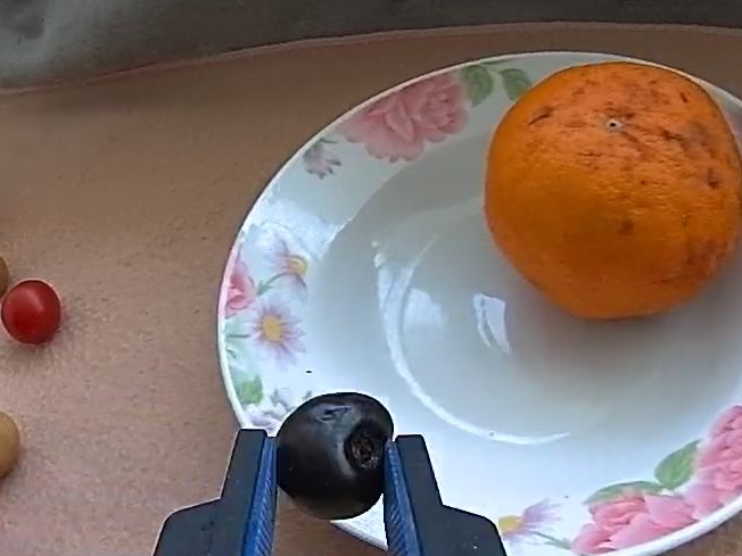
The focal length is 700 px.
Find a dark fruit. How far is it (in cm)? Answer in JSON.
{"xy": [331, 444], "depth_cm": 11.8}
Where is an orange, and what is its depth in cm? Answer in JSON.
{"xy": [616, 176], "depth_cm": 15.4}
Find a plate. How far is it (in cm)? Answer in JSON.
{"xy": [603, 444], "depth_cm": 16.5}
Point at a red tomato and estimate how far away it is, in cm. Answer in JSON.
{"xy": [29, 310], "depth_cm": 26.0}
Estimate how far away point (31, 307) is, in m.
0.260
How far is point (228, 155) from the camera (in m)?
0.304
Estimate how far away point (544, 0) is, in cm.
26.2
